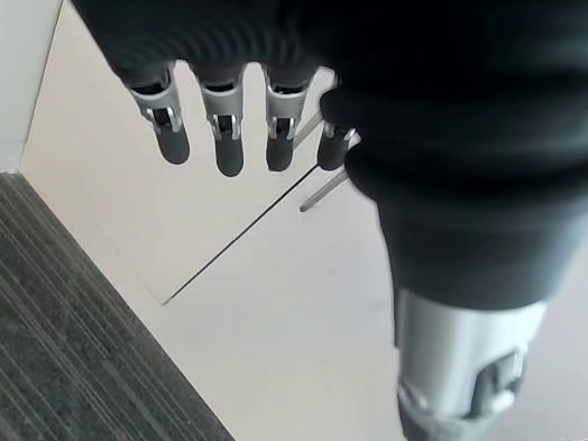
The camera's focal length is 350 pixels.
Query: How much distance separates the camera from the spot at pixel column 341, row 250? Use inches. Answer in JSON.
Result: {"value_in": 16}
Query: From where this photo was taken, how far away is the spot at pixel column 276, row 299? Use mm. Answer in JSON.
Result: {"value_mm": 492}
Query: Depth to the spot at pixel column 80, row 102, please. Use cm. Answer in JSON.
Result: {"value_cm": 54}
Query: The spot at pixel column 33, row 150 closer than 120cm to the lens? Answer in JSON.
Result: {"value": true}
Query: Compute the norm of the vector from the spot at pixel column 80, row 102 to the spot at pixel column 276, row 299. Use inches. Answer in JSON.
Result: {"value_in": 17}
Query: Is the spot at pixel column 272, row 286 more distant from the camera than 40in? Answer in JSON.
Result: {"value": false}
